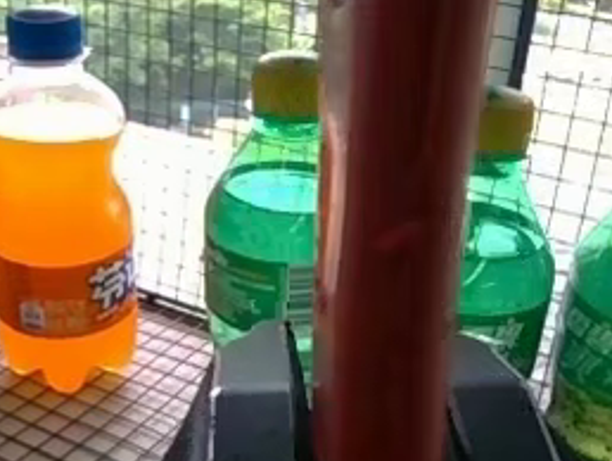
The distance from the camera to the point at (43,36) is 354 mm.
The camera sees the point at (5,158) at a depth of 363 mm.
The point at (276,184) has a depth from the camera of 322 mm.
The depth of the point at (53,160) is 363 mm.
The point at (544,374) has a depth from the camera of 369 mm.
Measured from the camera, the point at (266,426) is 71 mm away.
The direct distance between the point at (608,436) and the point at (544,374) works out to 52 mm.
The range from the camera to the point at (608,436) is 320 mm.
